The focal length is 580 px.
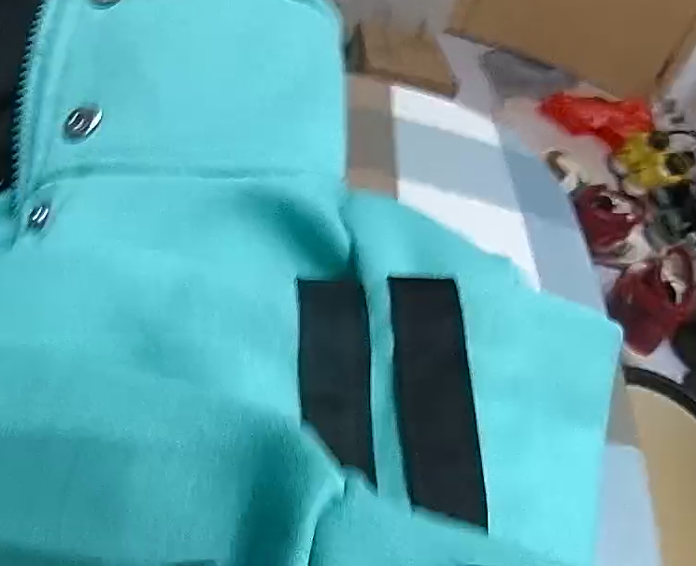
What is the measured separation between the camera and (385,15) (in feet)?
3.315

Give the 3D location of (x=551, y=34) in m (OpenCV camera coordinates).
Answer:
(0.579, -0.758, 1.502)

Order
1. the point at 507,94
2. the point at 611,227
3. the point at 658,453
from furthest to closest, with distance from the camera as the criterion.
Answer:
the point at 507,94
the point at 611,227
the point at 658,453

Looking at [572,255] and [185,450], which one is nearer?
[185,450]

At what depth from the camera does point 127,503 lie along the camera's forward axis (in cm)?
9.2

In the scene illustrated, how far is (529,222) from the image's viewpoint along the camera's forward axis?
0.254m

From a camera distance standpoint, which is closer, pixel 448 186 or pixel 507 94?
pixel 448 186

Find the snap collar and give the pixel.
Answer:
(102,89)

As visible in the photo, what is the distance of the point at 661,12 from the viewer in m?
1.401

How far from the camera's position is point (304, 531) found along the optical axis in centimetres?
9.4

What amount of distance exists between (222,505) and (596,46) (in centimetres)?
178.6

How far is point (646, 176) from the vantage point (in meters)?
1.076

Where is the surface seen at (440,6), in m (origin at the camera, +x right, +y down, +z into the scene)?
(0.172, -0.540, 1.002)

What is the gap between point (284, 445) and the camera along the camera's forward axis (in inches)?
4.04

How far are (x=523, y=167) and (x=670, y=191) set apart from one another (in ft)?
3.235

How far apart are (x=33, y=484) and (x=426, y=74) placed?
0.882 m

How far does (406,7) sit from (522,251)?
3.024 ft

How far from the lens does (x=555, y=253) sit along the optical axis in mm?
246
